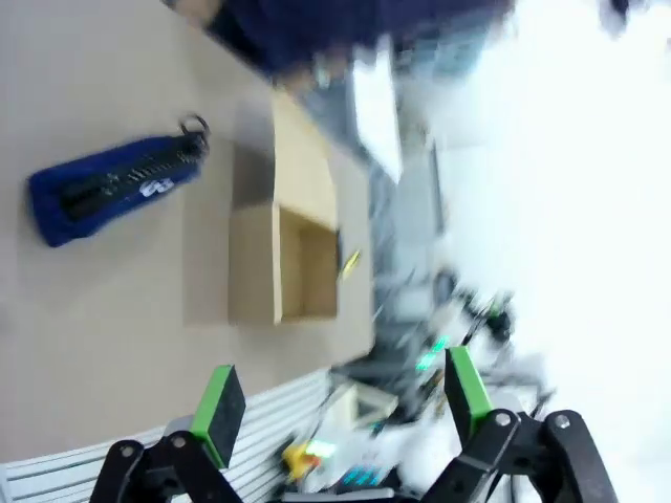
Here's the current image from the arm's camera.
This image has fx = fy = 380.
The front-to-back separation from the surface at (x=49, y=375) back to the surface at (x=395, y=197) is 427 cm.
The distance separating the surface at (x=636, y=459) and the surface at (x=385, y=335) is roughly 341 cm.
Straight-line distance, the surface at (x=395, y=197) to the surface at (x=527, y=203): 158 cm.
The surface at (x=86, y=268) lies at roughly 35 cm from the camera.
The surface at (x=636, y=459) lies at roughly 281 cm from the camera.
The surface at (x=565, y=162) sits 363 cm from the camera.
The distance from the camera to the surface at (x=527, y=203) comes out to 380 cm.
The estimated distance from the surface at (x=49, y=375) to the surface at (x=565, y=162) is 454 cm.
